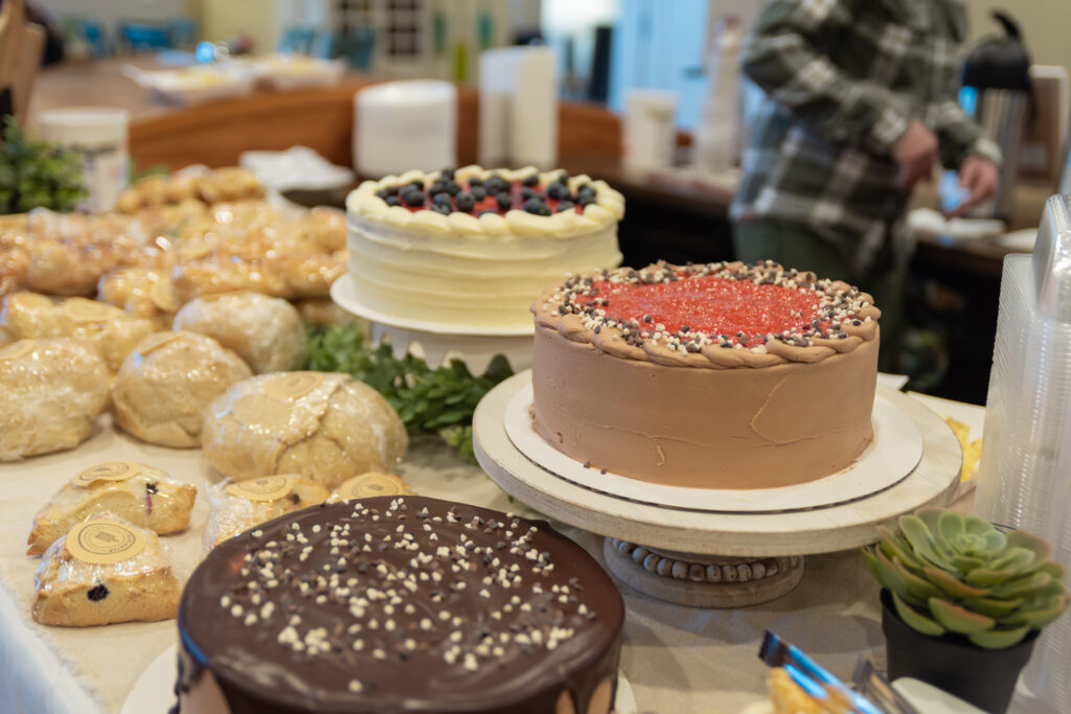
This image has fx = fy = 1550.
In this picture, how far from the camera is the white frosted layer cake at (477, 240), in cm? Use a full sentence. Looking through the camera, the white frosted layer cake at (477, 240) is about 131.0 centimeters away.
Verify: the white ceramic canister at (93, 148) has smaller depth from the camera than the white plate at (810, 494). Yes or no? No
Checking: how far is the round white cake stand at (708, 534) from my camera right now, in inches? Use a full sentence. The round white cake stand at (708, 534) has a depth from the camera of 38.6 inches.
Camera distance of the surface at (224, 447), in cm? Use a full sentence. The surface at (224, 447) is at a depth of 120.8 centimeters.
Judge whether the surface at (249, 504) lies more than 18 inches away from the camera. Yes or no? Yes
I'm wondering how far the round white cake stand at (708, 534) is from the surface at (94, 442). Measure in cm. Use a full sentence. The round white cake stand at (708, 534) lies at a distance from the surface at (94, 442) of about 59.6 centimeters.
